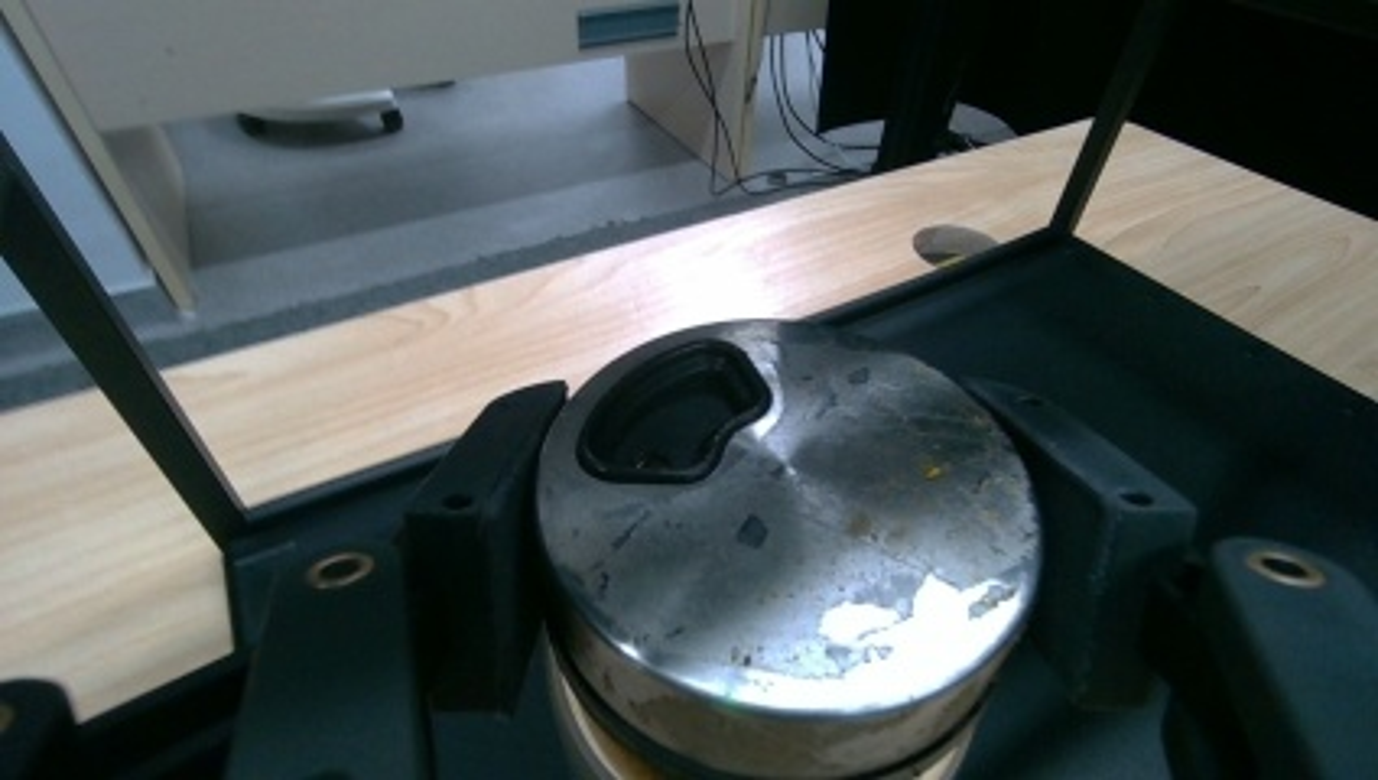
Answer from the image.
Operator: Can I get the width of the metal lid located at <791, 544>? A rough figure will do. Don't use digits.
Robot: five centimetres
Operator: i need the depth for the metal lid located at <791, 544>
A rough figure will do. Don't use digits.
Robot: seven centimetres
